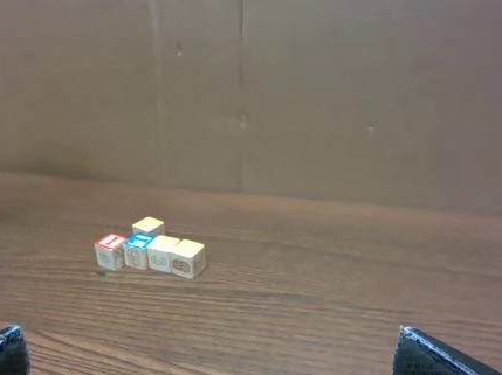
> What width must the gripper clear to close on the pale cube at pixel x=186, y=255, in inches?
1.5
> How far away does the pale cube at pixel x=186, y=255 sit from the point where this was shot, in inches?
16.6
